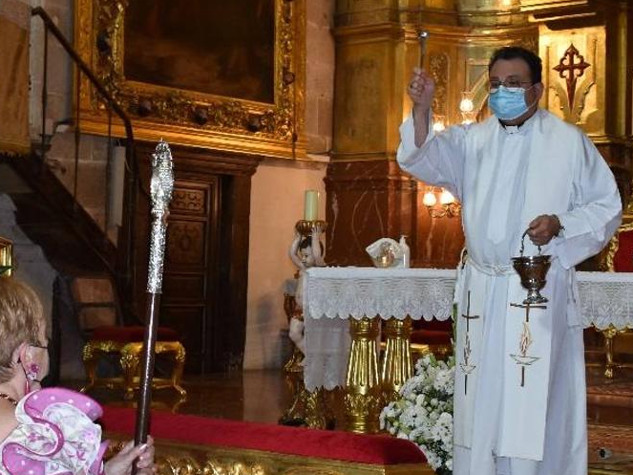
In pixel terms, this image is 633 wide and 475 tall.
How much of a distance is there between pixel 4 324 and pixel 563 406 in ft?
10.0

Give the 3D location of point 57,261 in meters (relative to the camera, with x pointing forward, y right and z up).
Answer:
(10.75, -2.05, -0.19)

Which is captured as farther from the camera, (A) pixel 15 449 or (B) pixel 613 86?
(B) pixel 613 86

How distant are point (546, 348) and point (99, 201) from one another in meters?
7.17

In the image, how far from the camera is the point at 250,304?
44.5 feet

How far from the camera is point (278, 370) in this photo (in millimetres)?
13604

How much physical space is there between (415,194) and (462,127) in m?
8.67

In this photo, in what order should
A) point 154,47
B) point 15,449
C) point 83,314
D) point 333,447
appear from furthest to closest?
point 154,47 → point 83,314 → point 333,447 → point 15,449

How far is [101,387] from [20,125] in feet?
9.34

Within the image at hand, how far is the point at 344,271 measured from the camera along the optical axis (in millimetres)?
7365

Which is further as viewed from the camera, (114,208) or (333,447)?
(114,208)

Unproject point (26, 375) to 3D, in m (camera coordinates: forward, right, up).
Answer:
(2.70, -0.58, -0.27)

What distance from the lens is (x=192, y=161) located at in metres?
12.7

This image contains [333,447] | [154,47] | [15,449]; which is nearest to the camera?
[15,449]

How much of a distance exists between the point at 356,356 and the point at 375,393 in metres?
0.23

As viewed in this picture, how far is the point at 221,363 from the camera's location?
42.9 ft

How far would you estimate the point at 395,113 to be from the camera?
14.3 meters

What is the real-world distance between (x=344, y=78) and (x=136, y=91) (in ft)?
9.94

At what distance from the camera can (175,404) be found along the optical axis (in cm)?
951

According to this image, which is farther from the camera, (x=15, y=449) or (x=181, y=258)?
(x=181, y=258)

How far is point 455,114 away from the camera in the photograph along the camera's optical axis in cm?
1443

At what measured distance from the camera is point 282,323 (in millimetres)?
13949

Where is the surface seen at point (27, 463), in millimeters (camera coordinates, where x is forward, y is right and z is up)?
(2489, -529, -412)
